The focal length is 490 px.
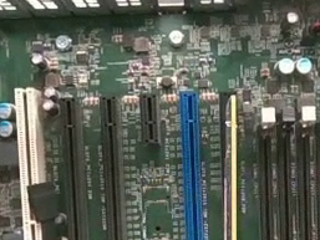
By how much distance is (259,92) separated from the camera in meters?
0.26

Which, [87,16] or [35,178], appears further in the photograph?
[87,16]

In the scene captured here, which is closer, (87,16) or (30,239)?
(30,239)

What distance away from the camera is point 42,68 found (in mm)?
269

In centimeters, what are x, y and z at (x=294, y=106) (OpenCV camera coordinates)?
(7.2, -0.7, 26.0)

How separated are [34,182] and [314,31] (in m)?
0.16

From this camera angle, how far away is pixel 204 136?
262 millimetres

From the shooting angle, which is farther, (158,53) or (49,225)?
(158,53)

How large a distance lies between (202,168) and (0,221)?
11.1 cm

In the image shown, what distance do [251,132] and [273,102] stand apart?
19 millimetres

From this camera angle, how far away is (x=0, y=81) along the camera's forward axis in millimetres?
271

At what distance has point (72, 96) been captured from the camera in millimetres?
268

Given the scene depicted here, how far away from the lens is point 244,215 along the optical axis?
0.26 meters

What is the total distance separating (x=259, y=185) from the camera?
0.26 m

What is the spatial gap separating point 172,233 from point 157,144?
0.05 m

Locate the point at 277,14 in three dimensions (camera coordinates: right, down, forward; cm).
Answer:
(6.2, -5.5, 26.5)

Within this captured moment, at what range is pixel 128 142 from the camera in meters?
0.26

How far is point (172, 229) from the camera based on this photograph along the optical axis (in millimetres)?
259

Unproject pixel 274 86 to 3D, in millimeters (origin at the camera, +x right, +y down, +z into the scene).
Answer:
(61, -18, 262)

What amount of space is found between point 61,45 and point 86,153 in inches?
2.26
